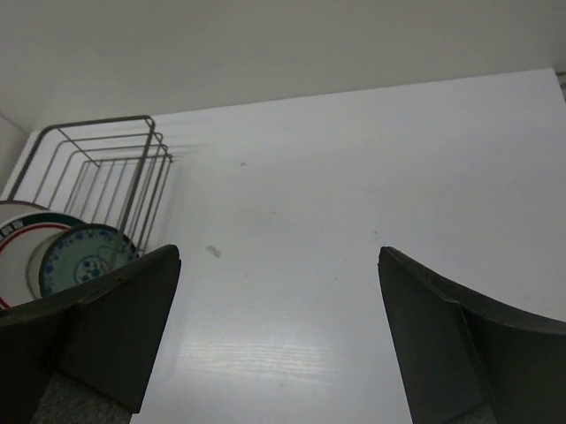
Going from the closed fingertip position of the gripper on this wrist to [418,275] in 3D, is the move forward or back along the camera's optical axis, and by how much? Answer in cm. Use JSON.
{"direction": "back", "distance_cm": 4.3}

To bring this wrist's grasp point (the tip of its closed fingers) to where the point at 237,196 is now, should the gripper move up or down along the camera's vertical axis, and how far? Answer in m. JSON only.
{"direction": "up", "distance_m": 0.042}

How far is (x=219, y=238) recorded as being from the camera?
57.6 centimetres

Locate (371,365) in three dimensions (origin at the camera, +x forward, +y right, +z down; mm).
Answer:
(440, 103, 199)

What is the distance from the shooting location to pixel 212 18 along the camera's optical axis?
0.527 meters

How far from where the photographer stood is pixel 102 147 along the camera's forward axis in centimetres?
74.3

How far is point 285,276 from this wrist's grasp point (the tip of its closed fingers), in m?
0.379

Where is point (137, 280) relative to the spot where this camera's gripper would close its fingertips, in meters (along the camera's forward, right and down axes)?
(-0.039, -0.043, 0.004)

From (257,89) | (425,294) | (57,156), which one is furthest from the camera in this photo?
(57,156)

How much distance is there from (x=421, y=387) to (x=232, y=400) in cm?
43.1

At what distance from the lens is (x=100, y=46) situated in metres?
0.591

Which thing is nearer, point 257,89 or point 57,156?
point 257,89

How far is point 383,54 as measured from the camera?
0.568 metres

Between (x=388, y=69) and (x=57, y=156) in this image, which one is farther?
(x=57, y=156)

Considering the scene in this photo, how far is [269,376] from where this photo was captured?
1.522 feet

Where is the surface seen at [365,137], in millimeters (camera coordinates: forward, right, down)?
(592, 128, -123)

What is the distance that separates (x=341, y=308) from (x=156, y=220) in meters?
0.363

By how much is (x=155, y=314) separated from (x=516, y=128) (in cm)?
59.4

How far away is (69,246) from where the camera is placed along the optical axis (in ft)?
1.615

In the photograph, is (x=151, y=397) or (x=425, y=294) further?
(x=151, y=397)

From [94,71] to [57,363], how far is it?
2.356ft

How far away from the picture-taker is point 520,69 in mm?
572

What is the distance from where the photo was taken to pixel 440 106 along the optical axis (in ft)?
1.913

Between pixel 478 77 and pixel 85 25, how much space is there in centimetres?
65.8

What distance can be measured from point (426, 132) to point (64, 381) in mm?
587

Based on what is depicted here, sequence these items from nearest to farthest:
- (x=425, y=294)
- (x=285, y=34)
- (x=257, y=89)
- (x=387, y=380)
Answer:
(x=425, y=294) < (x=387, y=380) < (x=285, y=34) < (x=257, y=89)

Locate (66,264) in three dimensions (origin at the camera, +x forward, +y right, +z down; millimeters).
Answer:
(488, -318, 78)
